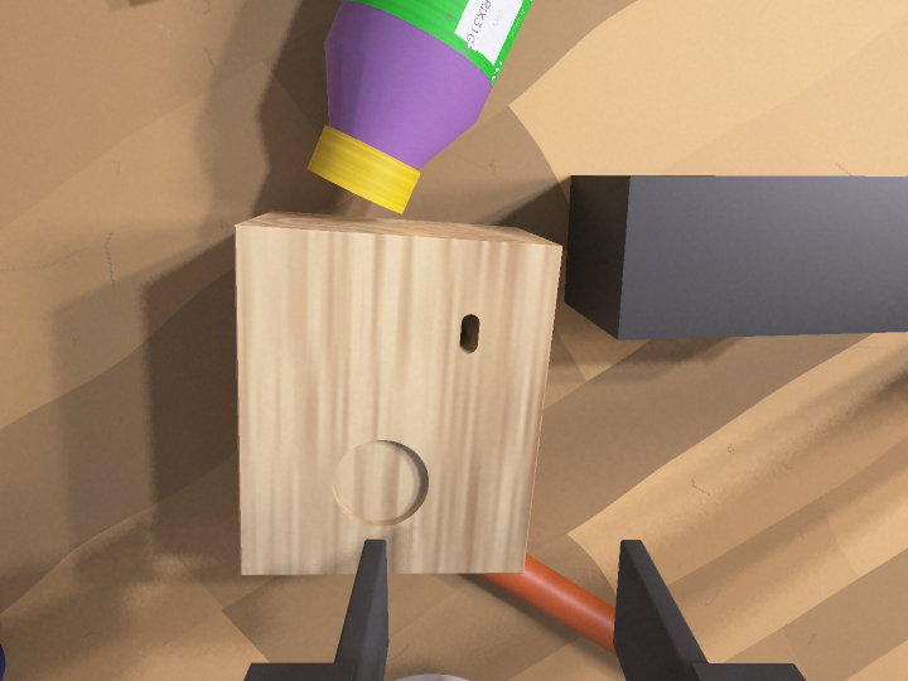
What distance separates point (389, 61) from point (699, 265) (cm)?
10
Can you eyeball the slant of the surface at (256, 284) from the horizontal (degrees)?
0
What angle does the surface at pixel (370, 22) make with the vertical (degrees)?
57
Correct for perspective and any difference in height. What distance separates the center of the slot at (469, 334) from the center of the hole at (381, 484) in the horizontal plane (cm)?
5
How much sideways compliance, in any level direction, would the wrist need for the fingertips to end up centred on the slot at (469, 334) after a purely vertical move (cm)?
4
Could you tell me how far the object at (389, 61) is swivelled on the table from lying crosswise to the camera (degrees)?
64
